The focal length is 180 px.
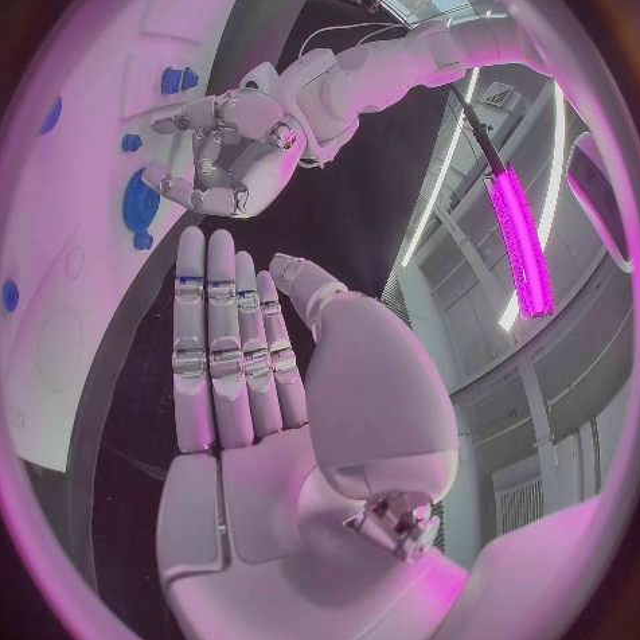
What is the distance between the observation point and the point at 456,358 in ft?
7.19

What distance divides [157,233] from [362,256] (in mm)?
944

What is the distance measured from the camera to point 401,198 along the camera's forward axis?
82.2 cm

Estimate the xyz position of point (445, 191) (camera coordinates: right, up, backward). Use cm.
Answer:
(212.5, 171.9, -233.1)

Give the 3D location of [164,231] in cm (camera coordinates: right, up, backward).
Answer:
(-25.3, 11.6, -21.6)

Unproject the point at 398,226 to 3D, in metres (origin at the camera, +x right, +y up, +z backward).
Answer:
(0.446, 0.421, -0.918)

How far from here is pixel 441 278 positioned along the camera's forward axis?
99.34 inches

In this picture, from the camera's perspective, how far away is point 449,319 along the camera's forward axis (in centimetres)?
237.8

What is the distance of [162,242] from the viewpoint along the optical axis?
0.22m

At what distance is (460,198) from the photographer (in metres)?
2.20

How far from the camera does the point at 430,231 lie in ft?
8.40

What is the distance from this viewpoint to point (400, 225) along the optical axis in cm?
91.5

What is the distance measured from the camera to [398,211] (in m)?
0.86
